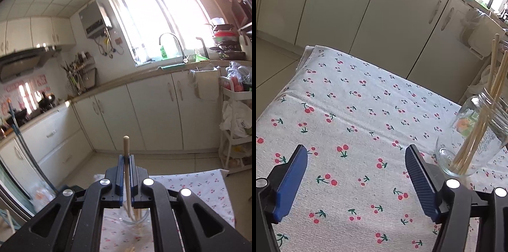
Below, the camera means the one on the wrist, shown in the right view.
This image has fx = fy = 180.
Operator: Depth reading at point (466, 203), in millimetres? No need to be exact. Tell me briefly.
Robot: Depth: 67 mm.
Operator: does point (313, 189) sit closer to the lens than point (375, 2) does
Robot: yes
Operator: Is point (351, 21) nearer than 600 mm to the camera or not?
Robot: no
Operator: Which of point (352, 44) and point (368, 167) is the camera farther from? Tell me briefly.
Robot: That's point (352, 44).
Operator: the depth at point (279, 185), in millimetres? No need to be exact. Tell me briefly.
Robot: 70 mm from the camera.
